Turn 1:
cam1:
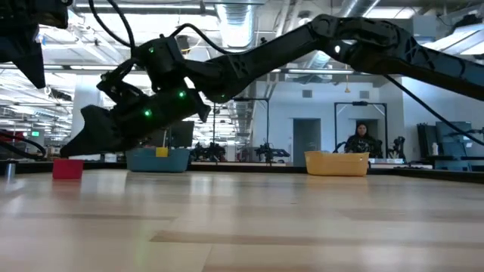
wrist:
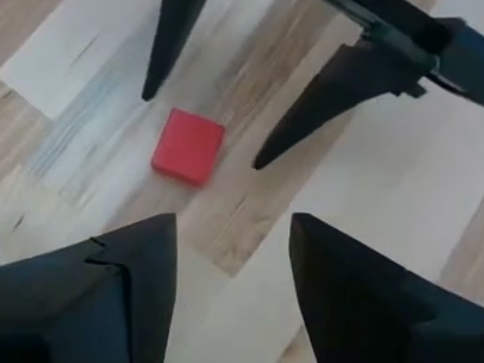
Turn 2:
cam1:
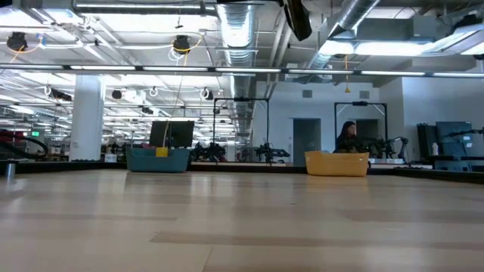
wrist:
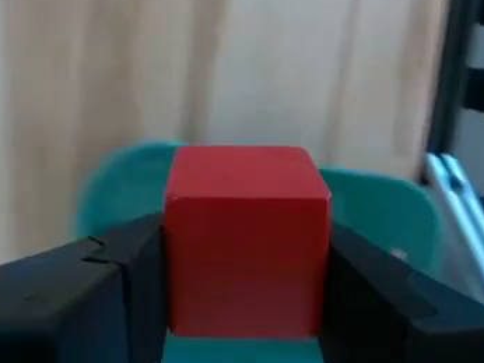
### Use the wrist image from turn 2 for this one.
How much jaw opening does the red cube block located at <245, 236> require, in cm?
It measures about 3.0 cm.

